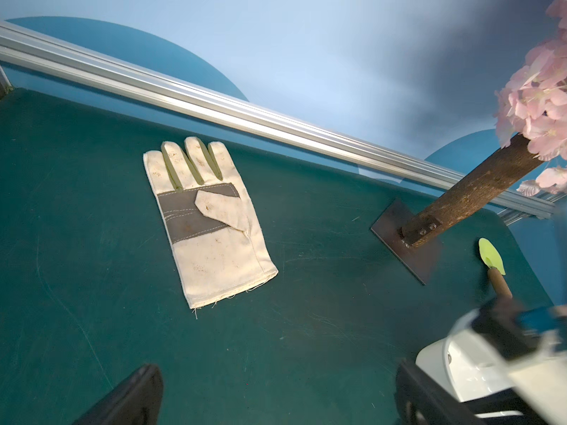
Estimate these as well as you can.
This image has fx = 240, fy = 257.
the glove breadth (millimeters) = 127
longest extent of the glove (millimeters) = 222
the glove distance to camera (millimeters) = 317
